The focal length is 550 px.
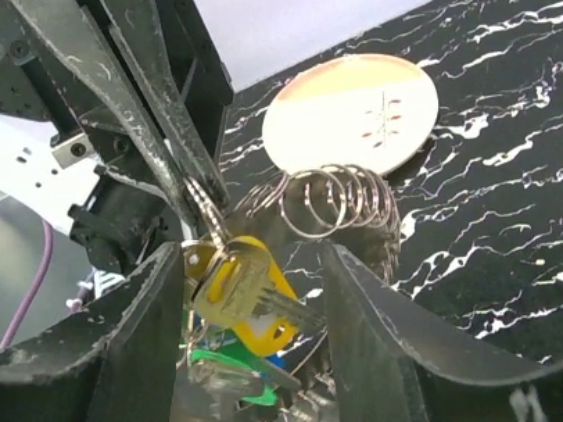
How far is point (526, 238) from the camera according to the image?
1.645ft

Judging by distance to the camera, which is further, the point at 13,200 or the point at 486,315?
the point at 13,200

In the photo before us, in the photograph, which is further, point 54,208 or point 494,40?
point 494,40

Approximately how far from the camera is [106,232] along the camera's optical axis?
1.568ft

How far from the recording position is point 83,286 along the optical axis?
24.82 inches

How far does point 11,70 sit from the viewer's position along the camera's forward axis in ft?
1.000

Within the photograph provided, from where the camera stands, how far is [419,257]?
524 millimetres

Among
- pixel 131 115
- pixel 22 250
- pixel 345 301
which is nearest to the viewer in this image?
pixel 345 301

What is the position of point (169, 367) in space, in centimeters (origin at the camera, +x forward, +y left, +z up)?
(11.9, 2.4, -3.4)

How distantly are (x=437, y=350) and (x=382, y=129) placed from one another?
0.562 metres

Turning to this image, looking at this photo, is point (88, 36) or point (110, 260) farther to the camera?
point (110, 260)

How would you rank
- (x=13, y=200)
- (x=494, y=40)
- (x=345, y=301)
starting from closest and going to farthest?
(x=345, y=301), (x=494, y=40), (x=13, y=200)

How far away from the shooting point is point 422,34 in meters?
0.708

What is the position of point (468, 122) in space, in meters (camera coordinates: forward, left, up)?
(0.598, -0.204, 0.097)

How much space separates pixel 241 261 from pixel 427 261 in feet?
1.265

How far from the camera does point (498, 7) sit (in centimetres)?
69.0

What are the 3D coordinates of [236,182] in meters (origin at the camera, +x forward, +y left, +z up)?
(0.656, 0.055, 0.035)

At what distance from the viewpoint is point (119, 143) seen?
0.204 metres

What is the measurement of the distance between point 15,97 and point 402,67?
477mm

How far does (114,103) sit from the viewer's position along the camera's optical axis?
0.160 metres

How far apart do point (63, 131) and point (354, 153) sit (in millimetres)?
433

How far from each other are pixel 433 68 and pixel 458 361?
25.30 inches

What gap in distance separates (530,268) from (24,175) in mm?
452
